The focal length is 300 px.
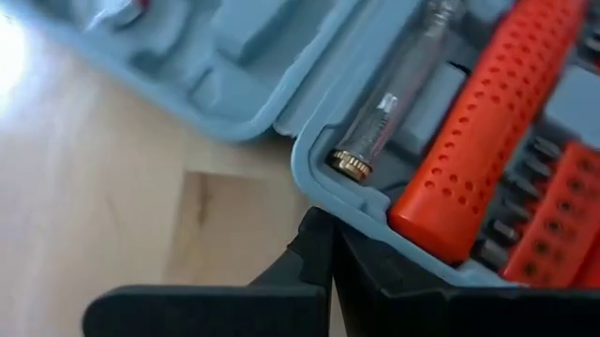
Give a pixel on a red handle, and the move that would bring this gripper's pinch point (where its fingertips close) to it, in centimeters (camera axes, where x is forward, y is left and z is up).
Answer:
(487,131), offset (-1.9, -4.6, 3.1)

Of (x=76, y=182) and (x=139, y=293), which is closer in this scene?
(x=139, y=293)

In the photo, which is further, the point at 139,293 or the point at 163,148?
the point at 163,148

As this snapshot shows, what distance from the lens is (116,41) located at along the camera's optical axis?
0.109 meters

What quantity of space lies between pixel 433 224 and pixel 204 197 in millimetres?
75

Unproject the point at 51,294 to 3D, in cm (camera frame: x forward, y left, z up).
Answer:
(9.9, 8.3, -4.1)

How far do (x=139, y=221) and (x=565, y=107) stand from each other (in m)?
0.146

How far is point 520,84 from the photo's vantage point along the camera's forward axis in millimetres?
93

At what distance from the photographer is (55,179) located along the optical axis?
0.346 feet

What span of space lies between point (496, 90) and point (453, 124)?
0.057 feet

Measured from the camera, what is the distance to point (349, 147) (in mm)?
90

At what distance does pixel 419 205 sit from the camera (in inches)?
3.36

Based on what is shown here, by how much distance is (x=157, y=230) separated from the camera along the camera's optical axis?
10.4 cm

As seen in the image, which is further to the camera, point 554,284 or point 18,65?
point 18,65

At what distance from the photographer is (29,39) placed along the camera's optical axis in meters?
0.114

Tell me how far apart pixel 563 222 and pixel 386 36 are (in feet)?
0.255

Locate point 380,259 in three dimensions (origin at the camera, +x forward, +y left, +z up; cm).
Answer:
(6.8, -1.8, -2.0)

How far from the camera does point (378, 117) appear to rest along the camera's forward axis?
0.092 metres
